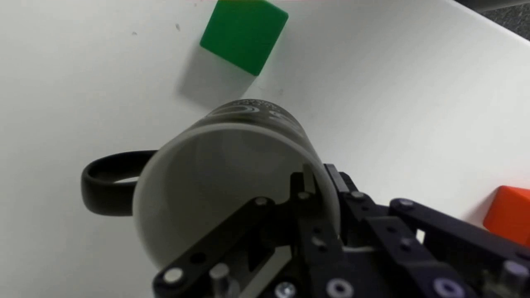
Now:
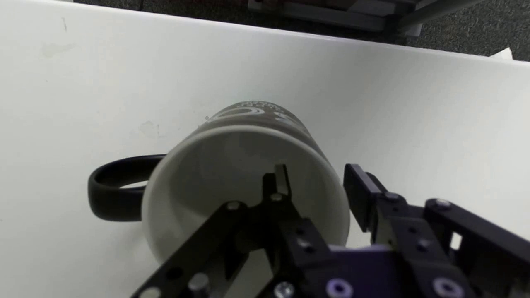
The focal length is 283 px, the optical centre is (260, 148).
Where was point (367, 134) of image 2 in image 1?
[356, 60]
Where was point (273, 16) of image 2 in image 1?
out of view
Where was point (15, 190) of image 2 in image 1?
out of view
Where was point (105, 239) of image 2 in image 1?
[75, 95]
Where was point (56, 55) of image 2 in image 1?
out of view
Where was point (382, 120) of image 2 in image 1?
[374, 50]
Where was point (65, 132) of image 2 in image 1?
out of view
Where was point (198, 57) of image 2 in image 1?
out of view
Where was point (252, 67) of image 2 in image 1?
out of view
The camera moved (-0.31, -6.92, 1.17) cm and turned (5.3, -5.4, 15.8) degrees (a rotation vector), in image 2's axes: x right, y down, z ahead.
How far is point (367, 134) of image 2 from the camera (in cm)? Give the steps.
Match in image 1: (356, 60)
Lens distortion: small
Corrected for the turn = (356, 60) rotated by (-5.3, 5.4, -15.8) degrees = (359, 59)
Disparity in y = 59 - 134 = -75 px
Pixels from centre = 59 - 148 = -89 px
Depth = (focal length · move down - pixels from centre · move ahead) / disparity = (283 · (-6.92) - (-89) · 1.17) / (-75) = (-1958.36 - (-104.13)) / (-75) = -1854.23 / (-75) = 24.7 cm
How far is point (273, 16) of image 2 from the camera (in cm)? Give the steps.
Match in image 1: out of view, so can't triangulate
Estimated depth ≈ 104.6 cm
